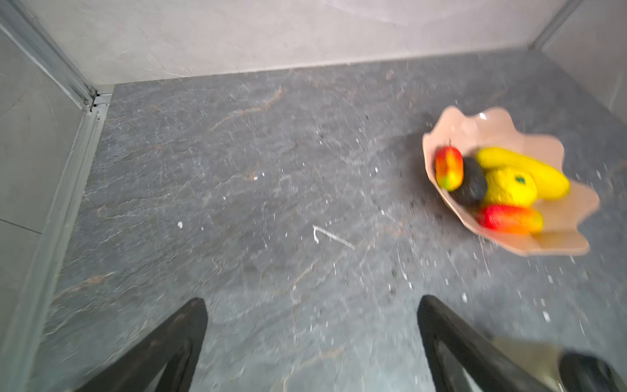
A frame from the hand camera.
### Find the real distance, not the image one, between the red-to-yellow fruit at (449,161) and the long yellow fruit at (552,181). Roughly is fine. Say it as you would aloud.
one hundred fifty-seven millimetres

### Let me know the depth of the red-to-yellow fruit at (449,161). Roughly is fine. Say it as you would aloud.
three hundred forty-five millimetres

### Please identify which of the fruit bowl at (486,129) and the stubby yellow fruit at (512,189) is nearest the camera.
the stubby yellow fruit

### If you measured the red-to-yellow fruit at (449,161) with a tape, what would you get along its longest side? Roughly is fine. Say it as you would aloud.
seventy-one millimetres

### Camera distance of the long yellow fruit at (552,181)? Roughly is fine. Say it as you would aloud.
three hundred thirty-eight millimetres

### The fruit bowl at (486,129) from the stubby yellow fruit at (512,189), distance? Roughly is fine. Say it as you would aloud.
one hundred thirty-four millimetres

